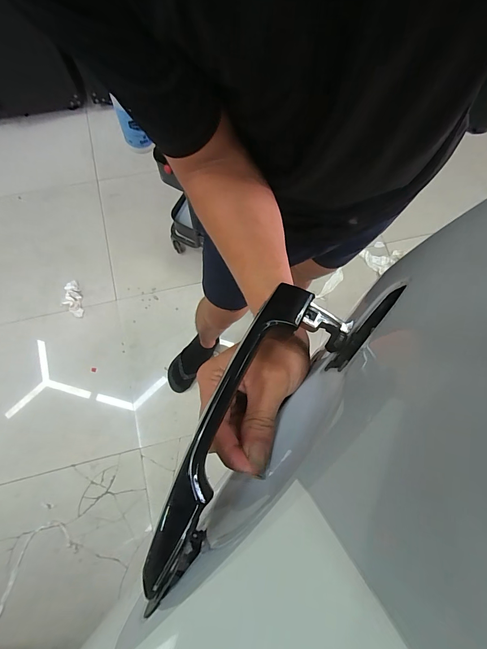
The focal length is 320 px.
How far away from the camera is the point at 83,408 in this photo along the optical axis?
130.0 centimetres

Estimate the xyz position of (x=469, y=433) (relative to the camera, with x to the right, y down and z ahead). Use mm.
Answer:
(79, 38, 110)

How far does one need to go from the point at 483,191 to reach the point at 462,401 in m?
2.056

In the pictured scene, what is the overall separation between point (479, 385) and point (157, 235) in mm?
1457

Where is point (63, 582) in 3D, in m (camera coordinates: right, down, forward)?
(-0.602, 0.865, 1.083)

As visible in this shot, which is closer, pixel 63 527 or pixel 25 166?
pixel 63 527

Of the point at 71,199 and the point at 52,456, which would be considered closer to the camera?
the point at 52,456

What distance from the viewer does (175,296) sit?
138.0 cm

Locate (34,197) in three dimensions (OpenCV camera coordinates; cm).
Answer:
(-95.2, -57.6, 152.7)

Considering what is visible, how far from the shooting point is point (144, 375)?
129.4 cm

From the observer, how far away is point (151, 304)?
1374 mm

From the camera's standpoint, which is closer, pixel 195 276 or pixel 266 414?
pixel 266 414

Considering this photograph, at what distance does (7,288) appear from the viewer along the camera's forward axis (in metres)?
1.370

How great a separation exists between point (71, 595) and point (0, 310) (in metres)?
1.064

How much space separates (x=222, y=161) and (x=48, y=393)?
4.174 feet

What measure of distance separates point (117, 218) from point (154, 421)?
0.908 meters

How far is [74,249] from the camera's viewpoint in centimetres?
145.6

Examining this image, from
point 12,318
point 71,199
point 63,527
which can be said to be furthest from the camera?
point 71,199

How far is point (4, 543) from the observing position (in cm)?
111.7

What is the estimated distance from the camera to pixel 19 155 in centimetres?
157.8

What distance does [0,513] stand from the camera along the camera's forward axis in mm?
1146

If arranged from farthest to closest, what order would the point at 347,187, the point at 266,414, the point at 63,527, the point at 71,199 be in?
the point at 71,199 > the point at 63,527 > the point at 347,187 > the point at 266,414

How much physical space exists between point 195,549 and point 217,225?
0.290m
